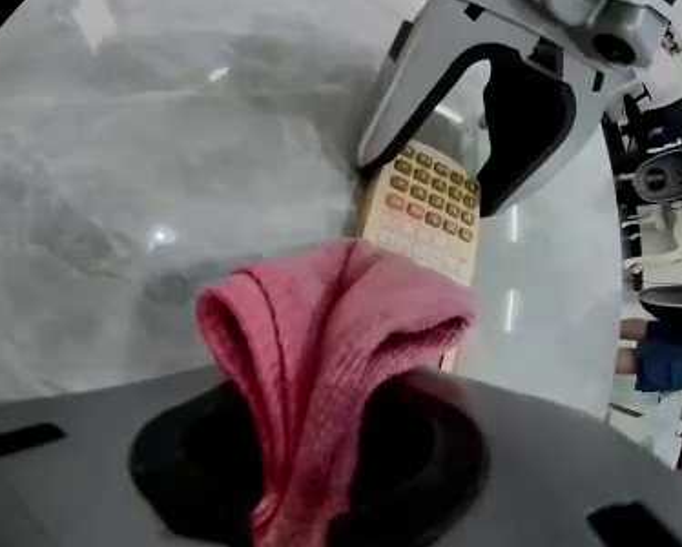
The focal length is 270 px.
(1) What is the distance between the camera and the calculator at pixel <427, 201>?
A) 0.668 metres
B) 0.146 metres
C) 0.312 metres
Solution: B
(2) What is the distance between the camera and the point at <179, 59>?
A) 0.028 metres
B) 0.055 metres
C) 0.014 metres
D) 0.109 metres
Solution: D
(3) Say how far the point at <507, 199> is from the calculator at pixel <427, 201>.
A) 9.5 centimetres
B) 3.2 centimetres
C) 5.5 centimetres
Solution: C
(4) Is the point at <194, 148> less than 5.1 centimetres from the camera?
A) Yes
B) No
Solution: B
